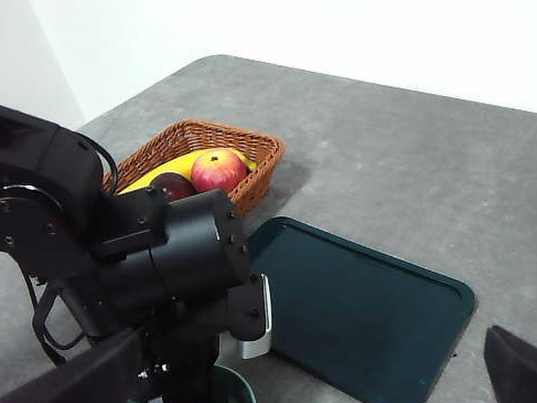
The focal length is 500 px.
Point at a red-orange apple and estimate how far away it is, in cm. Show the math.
Location: (218, 169)
Edge pixels: (191, 170), (246, 170)
Size in pixels = 246 - 191 = 55 px
Physical size ≈ 6.7 cm
Depth = focal length * physical size / size in pixels = 500 * 6.7 / 55 = 60.9 cm
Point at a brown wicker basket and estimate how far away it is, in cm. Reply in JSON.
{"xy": [186, 136], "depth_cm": 72.3}
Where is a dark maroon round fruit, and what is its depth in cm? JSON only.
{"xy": [172, 183], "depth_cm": 59.7}
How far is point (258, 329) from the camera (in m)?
0.326
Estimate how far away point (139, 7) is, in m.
1.073
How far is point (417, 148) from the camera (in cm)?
71.2
